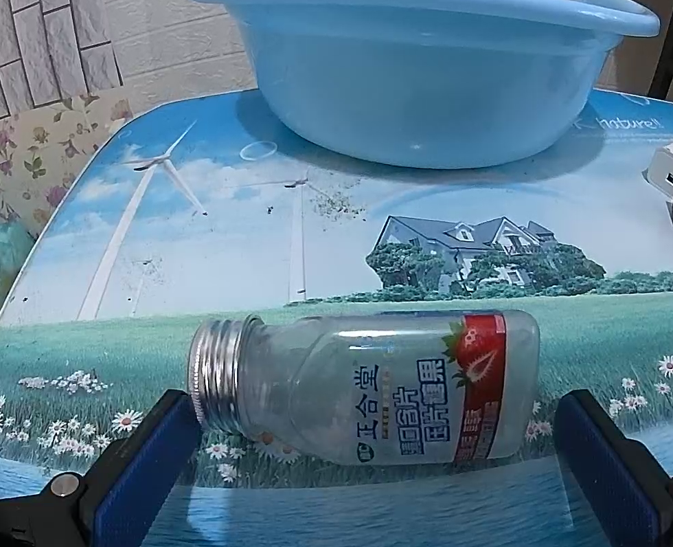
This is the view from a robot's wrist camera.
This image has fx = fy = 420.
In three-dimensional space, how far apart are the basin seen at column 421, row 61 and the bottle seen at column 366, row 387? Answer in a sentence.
The distance from the basin seen at column 421, row 61 to the bottle seen at column 366, row 387 is 113 millimetres.
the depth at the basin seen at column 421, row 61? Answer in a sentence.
The distance between the lens and the basin seen at column 421, row 61 is 136 millimetres.
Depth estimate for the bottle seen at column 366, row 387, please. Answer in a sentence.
The camera sees the bottle seen at column 366, row 387 at a depth of 91 millimetres.
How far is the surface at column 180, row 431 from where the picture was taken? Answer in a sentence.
The distance from the camera to the surface at column 180, row 431 is 97 millimetres.
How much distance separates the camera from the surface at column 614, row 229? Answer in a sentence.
The estimated depth of the surface at column 614, row 229 from the camera is 163 millimetres.
